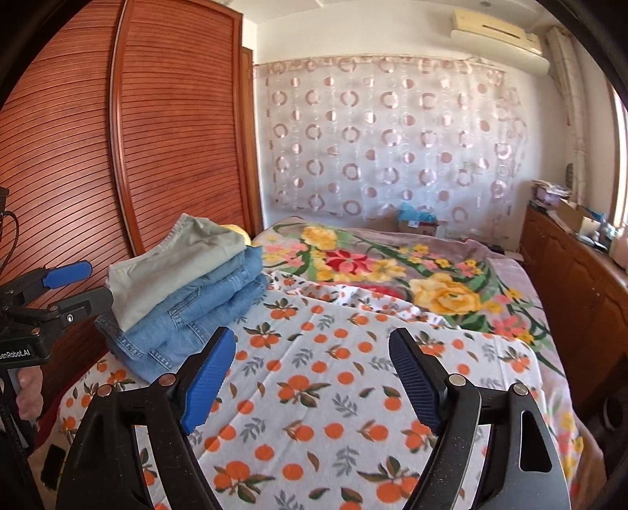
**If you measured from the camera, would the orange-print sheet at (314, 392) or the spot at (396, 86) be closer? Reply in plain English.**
Measured from the camera, the closer of the orange-print sheet at (314, 392) and the spot at (396, 86) is the orange-print sheet at (314, 392).

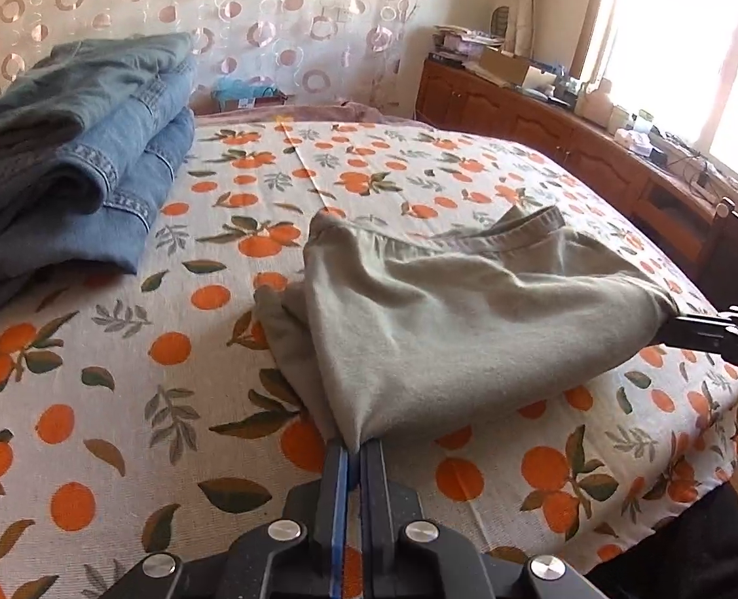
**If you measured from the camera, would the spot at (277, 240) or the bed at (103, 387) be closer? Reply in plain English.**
Measured from the camera, the closer of the spot at (277, 240) and the bed at (103, 387) is the bed at (103, 387).

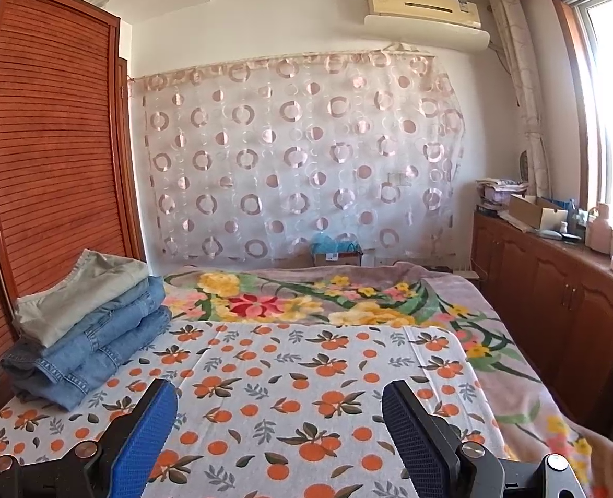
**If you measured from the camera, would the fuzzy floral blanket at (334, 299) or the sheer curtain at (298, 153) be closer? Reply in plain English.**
Measured from the camera, the closer of the fuzzy floral blanket at (334, 299) and the sheer curtain at (298, 153) is the fuzzy floral blanket.

